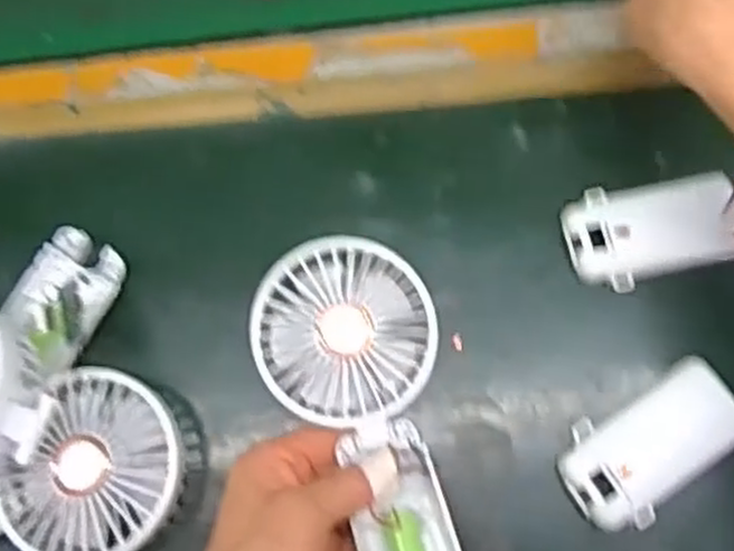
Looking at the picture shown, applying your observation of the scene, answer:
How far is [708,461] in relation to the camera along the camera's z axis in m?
0.423

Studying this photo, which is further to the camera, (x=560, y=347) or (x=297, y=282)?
(x=560, y=347)

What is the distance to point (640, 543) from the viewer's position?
0.420m

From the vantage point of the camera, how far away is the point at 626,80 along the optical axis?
466 mm

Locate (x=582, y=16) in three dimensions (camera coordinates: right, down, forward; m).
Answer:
(0.130, -0.157, 0.484)

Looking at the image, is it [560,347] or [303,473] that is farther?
[560,347]

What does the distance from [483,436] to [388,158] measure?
159mm

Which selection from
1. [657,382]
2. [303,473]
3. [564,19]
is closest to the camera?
[303,473]

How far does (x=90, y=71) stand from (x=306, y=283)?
206mm

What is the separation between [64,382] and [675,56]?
323 mm

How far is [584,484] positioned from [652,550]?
0.158 ft

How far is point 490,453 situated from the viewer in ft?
1.403

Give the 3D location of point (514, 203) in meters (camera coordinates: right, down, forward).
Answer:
(0.082, -0.041, 0.455)

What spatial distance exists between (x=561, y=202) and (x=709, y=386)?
0.120m

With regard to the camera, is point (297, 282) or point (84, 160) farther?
point (84, 160)

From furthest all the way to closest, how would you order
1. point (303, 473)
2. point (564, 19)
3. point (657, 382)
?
1. point (564, 19)
2. point (657, 382)
3. point (303, 473)

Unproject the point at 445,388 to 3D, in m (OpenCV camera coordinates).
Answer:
(0.041, 0.057, 0.434)

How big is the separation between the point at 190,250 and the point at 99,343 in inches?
2.71

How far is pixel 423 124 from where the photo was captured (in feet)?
1.535

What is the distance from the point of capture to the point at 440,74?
0.469m

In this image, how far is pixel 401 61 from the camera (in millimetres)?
472

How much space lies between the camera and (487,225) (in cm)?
45.1

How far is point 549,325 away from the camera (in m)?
0.443
